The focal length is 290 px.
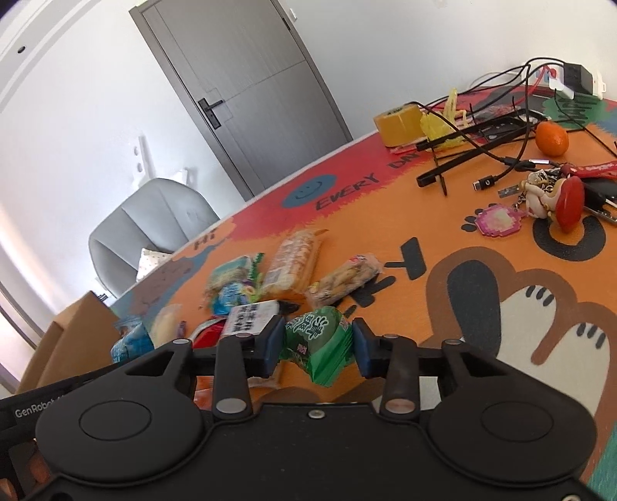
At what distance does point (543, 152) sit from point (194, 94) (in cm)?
190.7

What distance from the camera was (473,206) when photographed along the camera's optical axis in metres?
0.235

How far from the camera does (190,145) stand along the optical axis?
168.1 cm

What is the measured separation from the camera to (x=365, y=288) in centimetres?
22.8

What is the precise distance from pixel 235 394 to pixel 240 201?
1.998 m

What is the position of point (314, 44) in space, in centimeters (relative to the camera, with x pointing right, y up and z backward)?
(-1.4, 127.1, -140.8)

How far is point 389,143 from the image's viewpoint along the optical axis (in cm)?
43.3

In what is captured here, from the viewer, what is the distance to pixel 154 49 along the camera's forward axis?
4.268 ft

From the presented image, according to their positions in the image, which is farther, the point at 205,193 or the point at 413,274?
the point at 205,193

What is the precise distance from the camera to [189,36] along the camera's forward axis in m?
1.331

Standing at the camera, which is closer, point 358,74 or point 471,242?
point 471,242

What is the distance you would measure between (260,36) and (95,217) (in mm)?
1729

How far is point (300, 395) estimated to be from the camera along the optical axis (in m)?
0.176

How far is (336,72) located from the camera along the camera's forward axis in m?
1.418

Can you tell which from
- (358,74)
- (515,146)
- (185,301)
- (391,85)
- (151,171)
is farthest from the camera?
(151,171)

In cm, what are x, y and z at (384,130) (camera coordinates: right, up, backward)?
(10.9, 19.9, -42.4)

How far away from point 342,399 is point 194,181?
193.0cm

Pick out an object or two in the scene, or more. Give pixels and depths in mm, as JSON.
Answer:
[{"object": "green snack packet", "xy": [319, 347], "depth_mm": 117}, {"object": "nut bar", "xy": [343, 281], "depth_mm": 221}]
